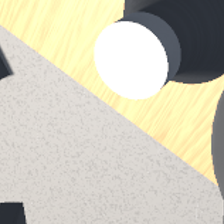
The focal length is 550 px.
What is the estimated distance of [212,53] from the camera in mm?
225

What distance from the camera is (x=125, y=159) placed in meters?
0.46

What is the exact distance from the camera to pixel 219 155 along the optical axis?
15.31 inches

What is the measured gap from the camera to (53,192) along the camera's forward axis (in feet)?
1.70

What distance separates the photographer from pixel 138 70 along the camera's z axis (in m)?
0.20

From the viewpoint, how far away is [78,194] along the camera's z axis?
19.85 inches

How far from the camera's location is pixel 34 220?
1.793ft

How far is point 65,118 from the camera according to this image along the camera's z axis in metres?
0.47
